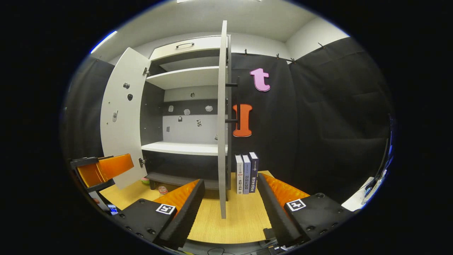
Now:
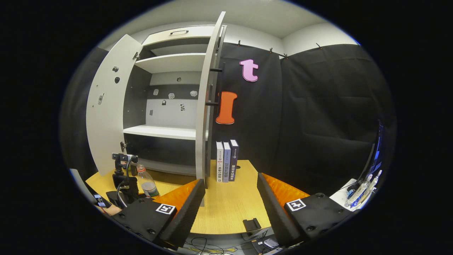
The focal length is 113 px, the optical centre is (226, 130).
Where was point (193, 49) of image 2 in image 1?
[202, 63]
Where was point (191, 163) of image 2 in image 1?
[214, 178]
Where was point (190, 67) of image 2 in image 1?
[202, 82]
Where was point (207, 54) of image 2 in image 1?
[221, 69]
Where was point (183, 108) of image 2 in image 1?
[200, 124]
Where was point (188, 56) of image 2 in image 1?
[199, 71]
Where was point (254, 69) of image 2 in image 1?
[265, 78]
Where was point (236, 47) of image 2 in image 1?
[244, 57]
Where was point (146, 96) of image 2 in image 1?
[161, 113]
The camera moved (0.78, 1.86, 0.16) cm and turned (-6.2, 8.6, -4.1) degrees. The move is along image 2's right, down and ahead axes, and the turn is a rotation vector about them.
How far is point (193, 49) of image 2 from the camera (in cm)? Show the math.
In image 1: (202, 63)
Lens distortion: too large to triangulate
Depth by eye ≈ 55.0 cm
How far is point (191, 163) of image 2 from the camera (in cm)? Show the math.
In image 1: (214, 178)
Lens distortion: too large to triangulate
Depth by eye ≈ 63.7 cm
